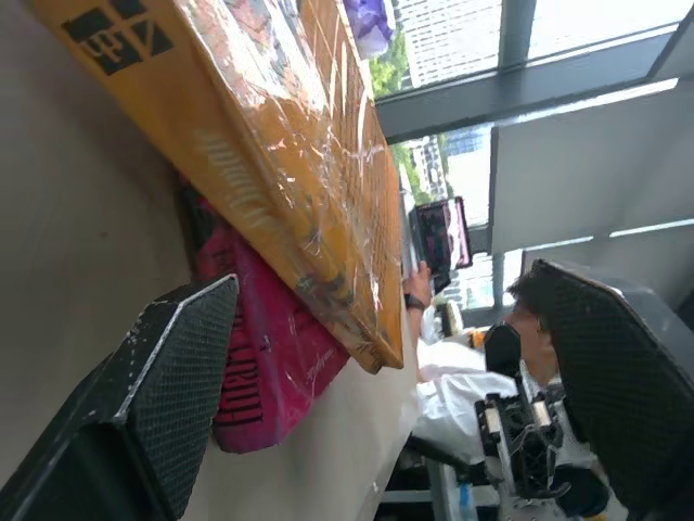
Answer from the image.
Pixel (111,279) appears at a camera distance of 12.5 centimetres.
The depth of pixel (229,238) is 15.8 centimetres.
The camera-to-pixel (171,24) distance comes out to 8.6 centimetres.
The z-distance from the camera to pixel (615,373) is 7.1 centimetres.
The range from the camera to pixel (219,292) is 9.1 centimetres.
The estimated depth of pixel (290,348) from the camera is 18.5 centimetres.
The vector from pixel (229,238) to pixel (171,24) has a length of 8.3 centimetres.
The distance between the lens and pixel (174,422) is 6.9 centimetres.
